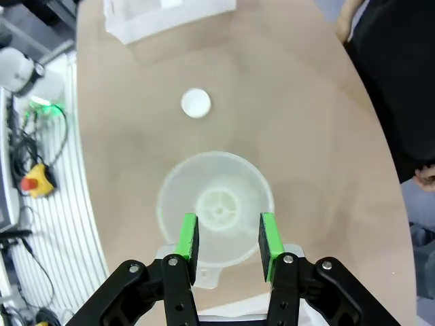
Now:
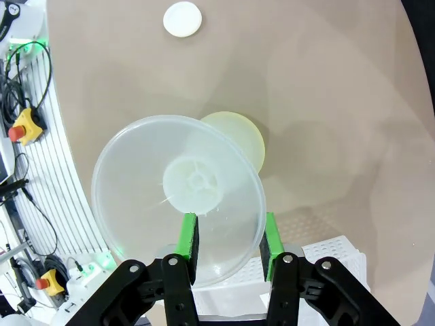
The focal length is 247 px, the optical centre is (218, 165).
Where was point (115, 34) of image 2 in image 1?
[139, 110]
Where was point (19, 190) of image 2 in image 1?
[19, 240]
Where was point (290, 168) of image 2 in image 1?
[279, 217]
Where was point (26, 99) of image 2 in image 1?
[38, 156]
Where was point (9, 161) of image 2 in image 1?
[14, 210]
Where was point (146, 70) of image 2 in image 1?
[165, 141]
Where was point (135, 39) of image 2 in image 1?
[156, 116]
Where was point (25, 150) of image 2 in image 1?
[31, 204]
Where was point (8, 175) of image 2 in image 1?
[11, 223]
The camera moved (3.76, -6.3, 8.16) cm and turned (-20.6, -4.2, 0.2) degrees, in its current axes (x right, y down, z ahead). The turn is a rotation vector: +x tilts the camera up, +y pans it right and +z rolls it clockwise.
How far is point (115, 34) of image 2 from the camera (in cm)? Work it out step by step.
Match in image 1: (139, 110)
Lens distortion: too large to triangulate
Depth by eye ≈ 32.8 cm
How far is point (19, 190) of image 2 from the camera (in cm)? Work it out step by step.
Match in image 1: (19, 240)
Lens distortion: too large to triangulate
Depth by eye ≈ 63.9 cm
